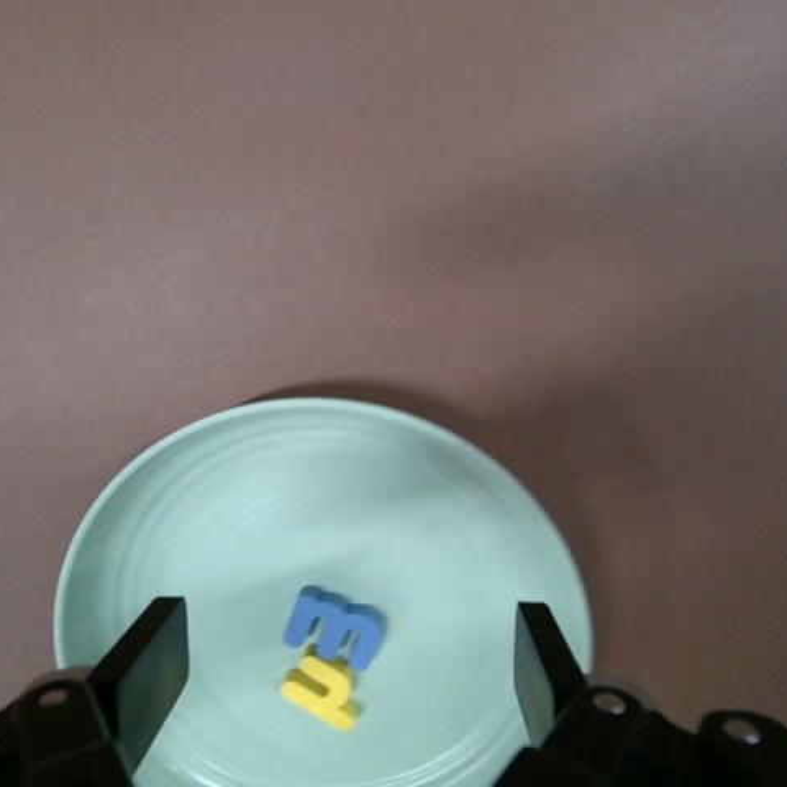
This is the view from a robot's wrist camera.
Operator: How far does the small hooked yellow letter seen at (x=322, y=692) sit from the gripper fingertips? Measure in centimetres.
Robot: Approximately 10.8 cm
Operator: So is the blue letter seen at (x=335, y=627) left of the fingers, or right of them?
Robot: Left
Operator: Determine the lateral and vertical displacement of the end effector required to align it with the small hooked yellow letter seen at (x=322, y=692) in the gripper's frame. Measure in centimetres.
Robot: 1.8 cm left; 6.3 cm down
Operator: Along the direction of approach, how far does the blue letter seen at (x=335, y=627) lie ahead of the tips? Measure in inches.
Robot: Approximately 3.2 in
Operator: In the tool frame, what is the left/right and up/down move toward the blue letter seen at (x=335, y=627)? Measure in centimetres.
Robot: 1.2 cm left; 3.4 cm down
